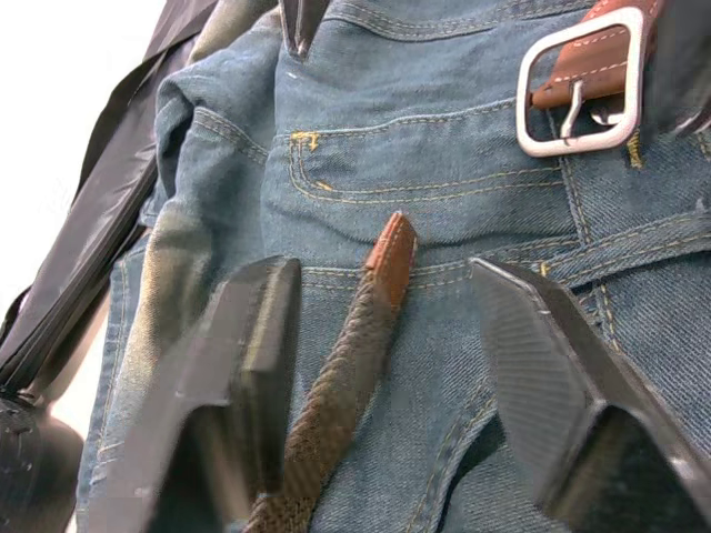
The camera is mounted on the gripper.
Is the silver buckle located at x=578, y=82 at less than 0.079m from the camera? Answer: no
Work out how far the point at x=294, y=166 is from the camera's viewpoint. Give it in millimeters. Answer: It's about 188mm away.
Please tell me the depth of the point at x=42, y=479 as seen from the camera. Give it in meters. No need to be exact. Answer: It's about 0.24m away.
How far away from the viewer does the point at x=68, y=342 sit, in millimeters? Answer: About 267mm from the camera.
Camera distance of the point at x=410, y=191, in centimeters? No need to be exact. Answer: Its depth is about 16cm.
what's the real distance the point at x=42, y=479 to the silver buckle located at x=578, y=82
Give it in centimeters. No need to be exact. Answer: roughly 32cm
